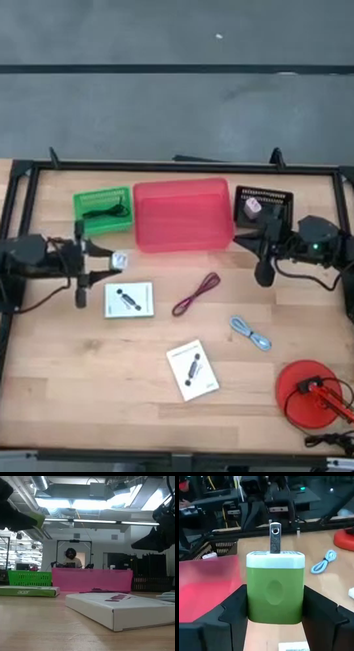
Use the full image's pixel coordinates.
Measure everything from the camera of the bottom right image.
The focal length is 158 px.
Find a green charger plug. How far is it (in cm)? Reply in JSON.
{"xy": [275, 592], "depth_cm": 8.7}
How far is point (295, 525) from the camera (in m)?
0.654
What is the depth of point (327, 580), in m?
0.372
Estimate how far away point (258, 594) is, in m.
0.088
